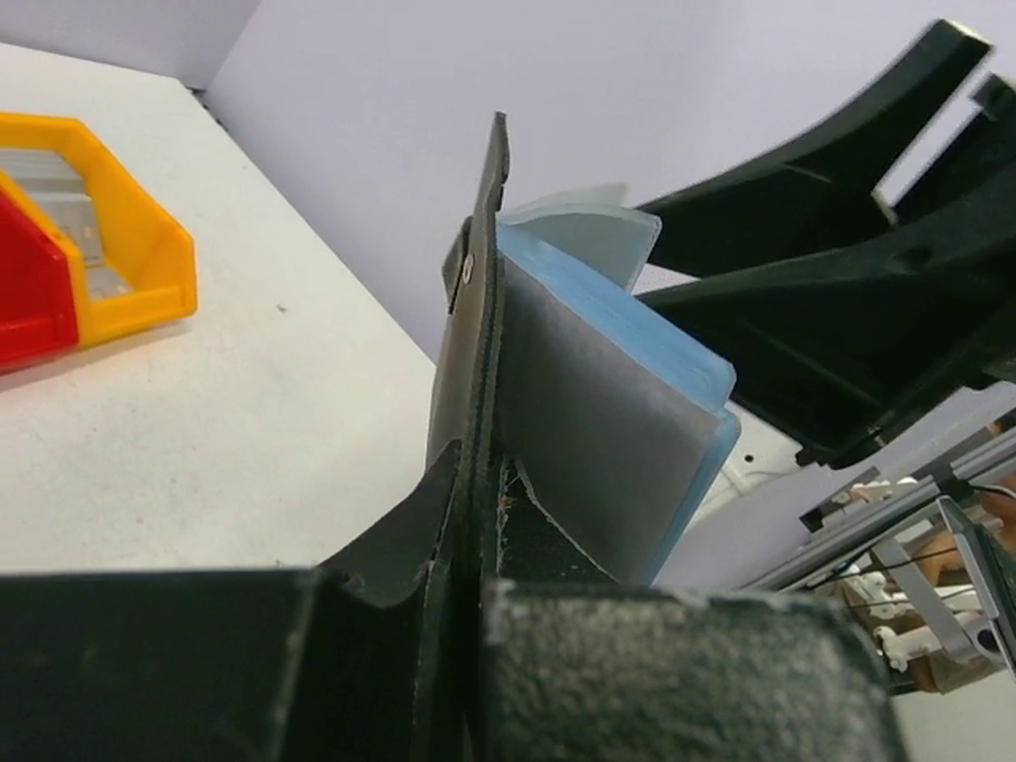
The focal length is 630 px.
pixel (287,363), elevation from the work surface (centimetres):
0.0
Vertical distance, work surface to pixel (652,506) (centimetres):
36.3
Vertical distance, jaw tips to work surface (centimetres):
32.9
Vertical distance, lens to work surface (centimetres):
40.5
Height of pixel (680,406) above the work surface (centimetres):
38.0
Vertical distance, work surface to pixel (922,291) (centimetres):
42.6
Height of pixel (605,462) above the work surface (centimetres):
36.0
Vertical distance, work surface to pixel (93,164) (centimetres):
6.4
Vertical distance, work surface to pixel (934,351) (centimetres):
42.0
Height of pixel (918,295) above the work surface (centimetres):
42.5
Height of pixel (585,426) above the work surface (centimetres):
36.2
